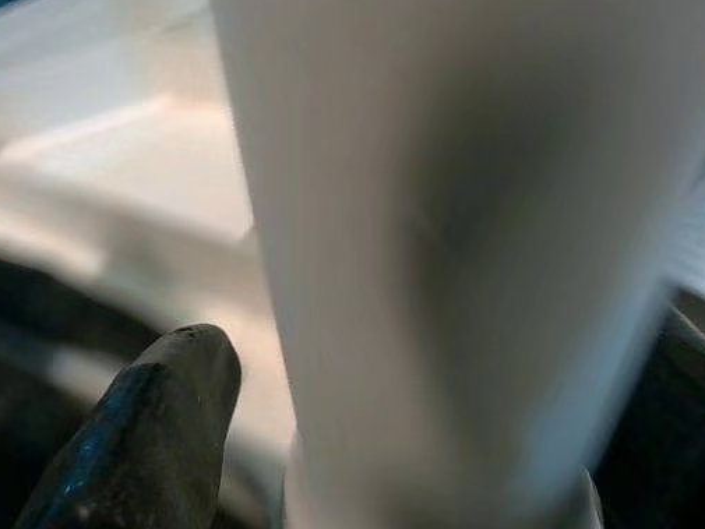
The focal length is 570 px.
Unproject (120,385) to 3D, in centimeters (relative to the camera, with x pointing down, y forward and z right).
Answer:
(1.4, 6.6, -2.8)

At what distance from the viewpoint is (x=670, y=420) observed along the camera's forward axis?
63 millimetres

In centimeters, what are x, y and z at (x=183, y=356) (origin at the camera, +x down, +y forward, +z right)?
(1.3, 7.6, -2.3)

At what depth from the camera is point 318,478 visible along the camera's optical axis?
0.072 metres

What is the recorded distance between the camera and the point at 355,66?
0.055m

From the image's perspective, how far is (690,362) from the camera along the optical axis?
0.065 meters

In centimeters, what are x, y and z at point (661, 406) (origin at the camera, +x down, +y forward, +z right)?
(1.6, 6.4, 3.4)

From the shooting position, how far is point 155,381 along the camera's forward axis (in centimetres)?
6.7

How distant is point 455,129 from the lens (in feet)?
0.176

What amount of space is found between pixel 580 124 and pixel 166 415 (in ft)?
0.184

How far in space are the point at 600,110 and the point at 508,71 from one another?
0.042 feet

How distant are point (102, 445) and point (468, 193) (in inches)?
1.79

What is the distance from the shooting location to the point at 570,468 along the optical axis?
0.066 metres

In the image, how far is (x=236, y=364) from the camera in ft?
0.302

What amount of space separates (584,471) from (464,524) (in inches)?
0.62

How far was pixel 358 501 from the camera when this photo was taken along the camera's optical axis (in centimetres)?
6.8

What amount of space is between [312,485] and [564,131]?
53mm

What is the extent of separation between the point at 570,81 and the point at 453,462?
40 millimetres
